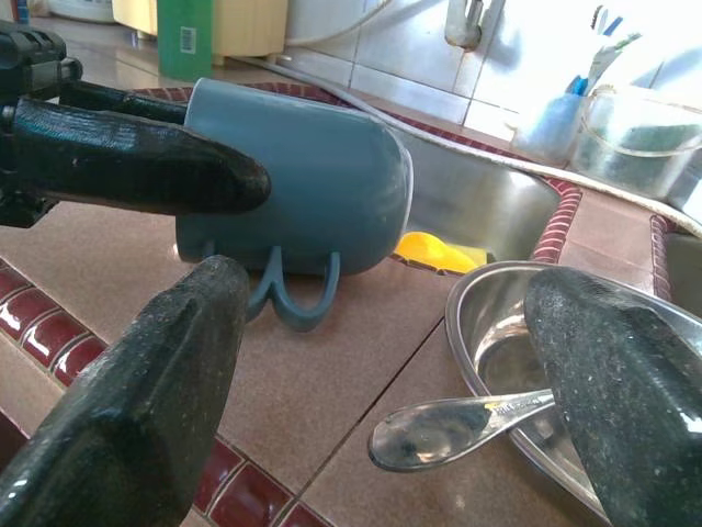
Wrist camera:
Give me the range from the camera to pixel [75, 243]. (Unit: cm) around 20.7 cm
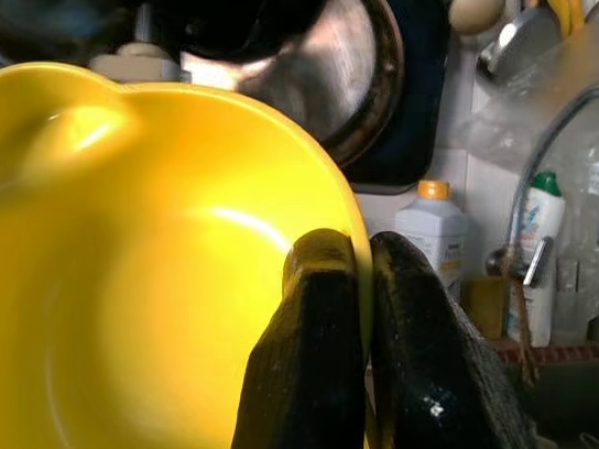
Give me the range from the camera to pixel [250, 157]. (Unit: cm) around 12.4 cm
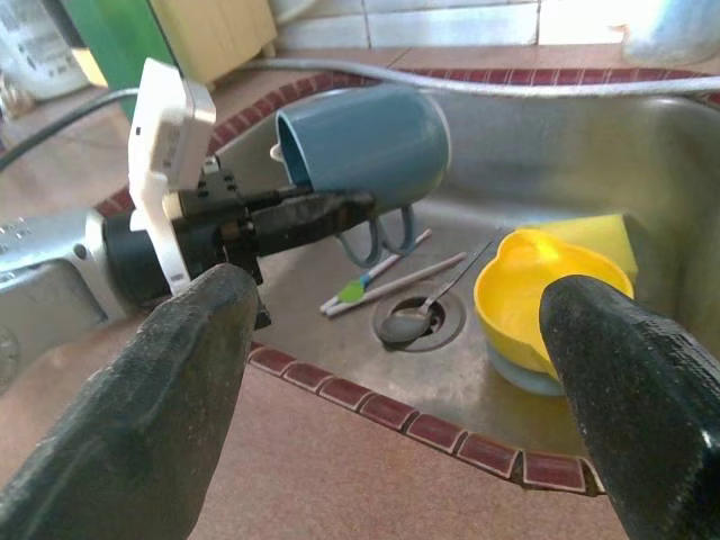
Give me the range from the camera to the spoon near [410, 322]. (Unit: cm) around 42.0 cm
